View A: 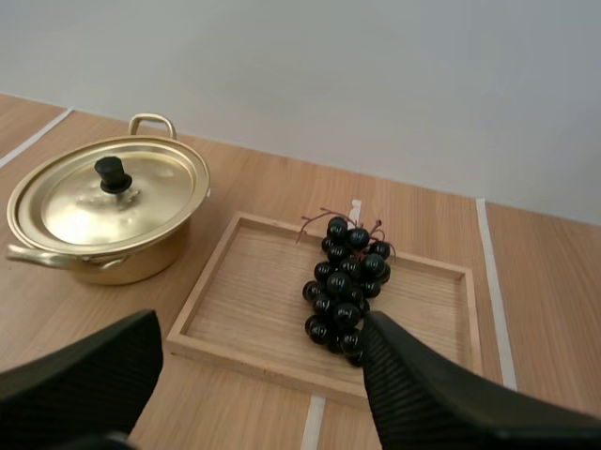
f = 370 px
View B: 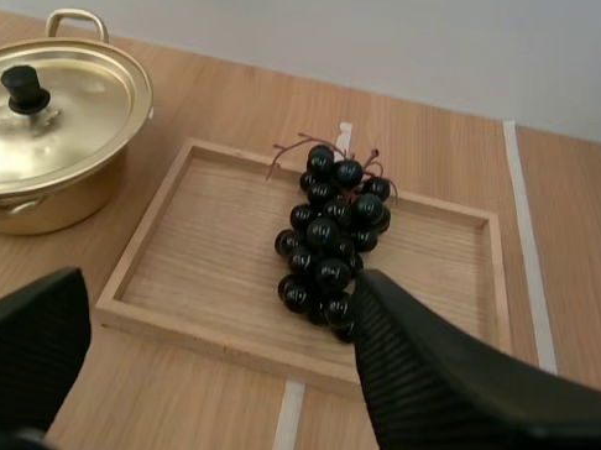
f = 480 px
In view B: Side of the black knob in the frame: left.
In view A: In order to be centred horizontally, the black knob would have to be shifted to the right.
